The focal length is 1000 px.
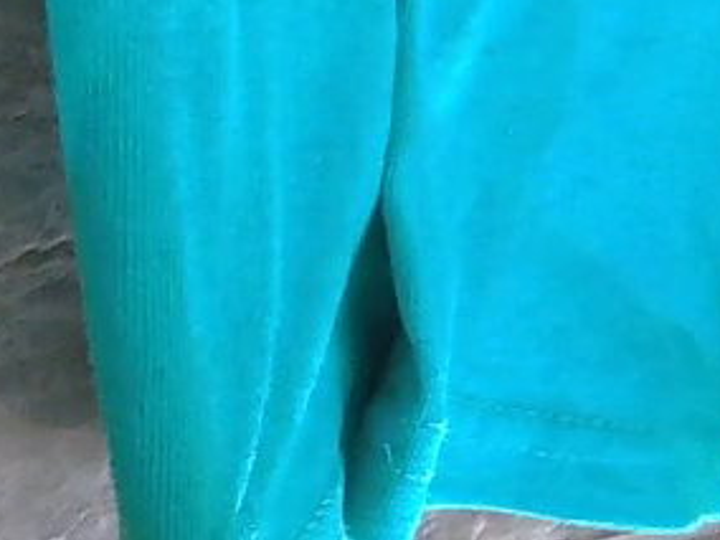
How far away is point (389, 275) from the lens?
5.72 inches

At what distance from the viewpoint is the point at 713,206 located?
18.6cm

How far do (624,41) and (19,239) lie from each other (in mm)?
99

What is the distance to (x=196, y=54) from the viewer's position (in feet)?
0.349

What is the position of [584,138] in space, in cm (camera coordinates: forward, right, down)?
(16.4, 3.4, -2.1)

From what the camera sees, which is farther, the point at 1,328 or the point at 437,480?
the point at 437,480

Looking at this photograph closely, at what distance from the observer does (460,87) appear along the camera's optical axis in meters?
0.143

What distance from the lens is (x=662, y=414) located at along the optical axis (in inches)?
7.54

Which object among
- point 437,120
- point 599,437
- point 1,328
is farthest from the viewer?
point 599,437

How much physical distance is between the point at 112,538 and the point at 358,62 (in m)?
0.075

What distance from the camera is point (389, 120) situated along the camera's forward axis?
13.3 cm

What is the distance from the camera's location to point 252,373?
0.421ft

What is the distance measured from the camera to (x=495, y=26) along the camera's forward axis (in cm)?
14.3

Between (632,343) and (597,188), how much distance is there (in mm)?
31

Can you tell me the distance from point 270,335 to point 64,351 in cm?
2.6

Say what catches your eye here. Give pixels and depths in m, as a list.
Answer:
- teal cloth [391, 107]: 0.131 m

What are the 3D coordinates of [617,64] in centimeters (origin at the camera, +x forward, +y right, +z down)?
(16.2, 3.9, -3.2)

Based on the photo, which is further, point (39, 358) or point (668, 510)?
point (668, 510)
